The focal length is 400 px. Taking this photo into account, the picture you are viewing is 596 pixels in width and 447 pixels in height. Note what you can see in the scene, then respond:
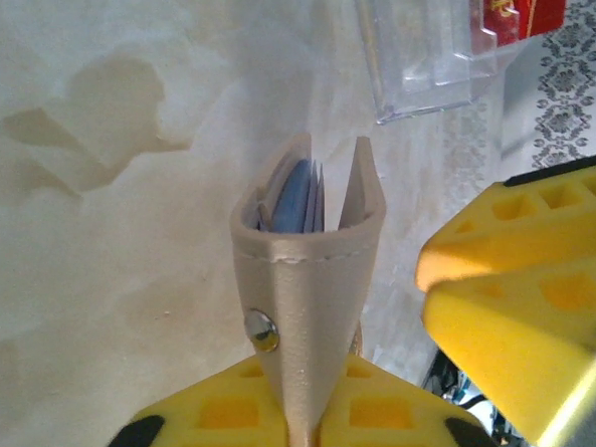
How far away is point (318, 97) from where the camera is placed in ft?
0.550

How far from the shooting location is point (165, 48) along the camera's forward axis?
105 millimetres

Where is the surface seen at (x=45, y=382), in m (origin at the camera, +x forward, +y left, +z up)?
(0.088, 0.057, -0.036)

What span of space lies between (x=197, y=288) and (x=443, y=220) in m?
0.281

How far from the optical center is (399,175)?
9.99 inches

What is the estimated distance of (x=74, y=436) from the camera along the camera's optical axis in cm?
9.4

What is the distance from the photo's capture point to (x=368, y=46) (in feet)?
0.650

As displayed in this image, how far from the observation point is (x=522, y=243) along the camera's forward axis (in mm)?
103

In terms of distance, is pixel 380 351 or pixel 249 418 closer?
pixel 249 418

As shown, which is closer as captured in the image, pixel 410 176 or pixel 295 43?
pixel 295 43

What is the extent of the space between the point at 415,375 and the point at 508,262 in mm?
258

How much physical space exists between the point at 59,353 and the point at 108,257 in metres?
0.024

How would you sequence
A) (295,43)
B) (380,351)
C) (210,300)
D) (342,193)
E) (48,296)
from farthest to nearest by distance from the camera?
(380,351) > (342,193) > (295,43) > (210,300) > (48,296)

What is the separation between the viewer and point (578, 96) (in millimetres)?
566

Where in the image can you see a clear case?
[427, 58]

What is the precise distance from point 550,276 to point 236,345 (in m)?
0.100

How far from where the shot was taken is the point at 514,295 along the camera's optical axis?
83 mm

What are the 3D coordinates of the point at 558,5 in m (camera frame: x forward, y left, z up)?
(0.228, -0.151, 0.126)

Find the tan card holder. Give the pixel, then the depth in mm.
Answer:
(305, 269), 53 mm
